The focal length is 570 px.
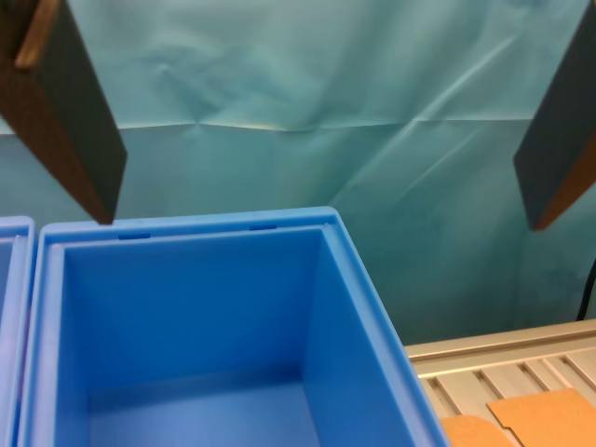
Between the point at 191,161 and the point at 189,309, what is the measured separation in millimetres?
167

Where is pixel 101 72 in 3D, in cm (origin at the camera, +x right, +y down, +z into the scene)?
(-13.8, -10.4, 40.3)

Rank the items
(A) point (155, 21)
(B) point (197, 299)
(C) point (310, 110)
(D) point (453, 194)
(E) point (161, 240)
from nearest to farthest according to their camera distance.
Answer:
1. (E) point (161, 240)
2. (B) point (197, 299)
3. (A) point (155, 21)
4. (C) point (310, 110)
5. (D) point (453, 194)

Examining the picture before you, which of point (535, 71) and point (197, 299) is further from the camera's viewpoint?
point (535, 71)

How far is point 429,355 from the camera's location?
463 mm

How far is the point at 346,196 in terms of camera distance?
1.684ft

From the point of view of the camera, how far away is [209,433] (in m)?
0.341

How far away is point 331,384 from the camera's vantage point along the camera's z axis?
31.7 centimetres

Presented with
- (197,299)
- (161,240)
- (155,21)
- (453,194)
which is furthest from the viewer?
(453,194)

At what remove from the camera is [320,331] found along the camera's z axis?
32.9 cm

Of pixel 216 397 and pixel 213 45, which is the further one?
pixel 213 45

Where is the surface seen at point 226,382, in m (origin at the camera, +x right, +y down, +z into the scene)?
(-0.047, 0.102, 0.368)

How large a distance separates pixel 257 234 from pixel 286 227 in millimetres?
17

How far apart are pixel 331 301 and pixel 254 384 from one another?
0.332 ft

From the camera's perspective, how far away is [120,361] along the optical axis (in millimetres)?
338

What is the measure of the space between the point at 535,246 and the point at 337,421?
1.228ft

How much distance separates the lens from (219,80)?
0.428 meters

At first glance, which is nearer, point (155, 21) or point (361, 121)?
point (155, 21)

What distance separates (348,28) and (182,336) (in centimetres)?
25.3

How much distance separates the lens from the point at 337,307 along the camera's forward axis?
11.72 inches

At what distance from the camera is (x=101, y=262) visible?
286 millimetres

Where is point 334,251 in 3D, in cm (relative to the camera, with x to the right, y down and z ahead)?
(1.8, 1.6, 30.0)

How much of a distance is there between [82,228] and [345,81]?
0.251 metres
